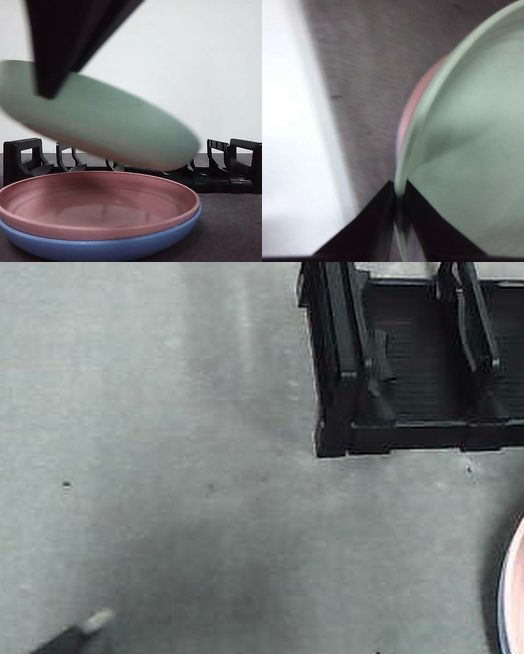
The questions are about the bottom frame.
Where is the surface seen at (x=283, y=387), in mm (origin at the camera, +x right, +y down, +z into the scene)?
(12, -41, 456)

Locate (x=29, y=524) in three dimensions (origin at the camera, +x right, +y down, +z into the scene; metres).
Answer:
(-0.113, 0.033, 0.404)

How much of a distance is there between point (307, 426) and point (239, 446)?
0.133ft

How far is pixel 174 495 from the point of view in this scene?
1.371 ft

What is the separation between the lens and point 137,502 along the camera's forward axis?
1.358 ft

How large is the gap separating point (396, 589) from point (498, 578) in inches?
2.20

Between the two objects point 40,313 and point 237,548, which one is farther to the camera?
point 40,313

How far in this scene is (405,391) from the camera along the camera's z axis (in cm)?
45.5

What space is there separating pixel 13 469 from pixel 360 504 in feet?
0.586

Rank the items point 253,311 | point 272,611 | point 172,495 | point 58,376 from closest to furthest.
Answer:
point 272,611 < point 172,495 < point 58,376 < point 253,311

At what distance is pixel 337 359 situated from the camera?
0.377m

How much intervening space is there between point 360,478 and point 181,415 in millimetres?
104

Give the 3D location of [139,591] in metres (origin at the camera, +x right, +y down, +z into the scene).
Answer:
(-0.058, 0.064, 0.391)

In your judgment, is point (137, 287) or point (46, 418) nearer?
point (46, 418)

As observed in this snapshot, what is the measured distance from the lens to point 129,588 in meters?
0.392

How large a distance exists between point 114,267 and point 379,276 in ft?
0.535

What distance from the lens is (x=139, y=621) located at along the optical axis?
15.15 inches

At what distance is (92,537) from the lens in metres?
0.403

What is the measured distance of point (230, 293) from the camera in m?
0.486

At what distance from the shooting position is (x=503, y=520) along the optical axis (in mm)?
426

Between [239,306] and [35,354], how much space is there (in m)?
0.119

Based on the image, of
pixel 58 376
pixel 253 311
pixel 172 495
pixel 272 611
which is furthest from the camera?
pixel 253 311
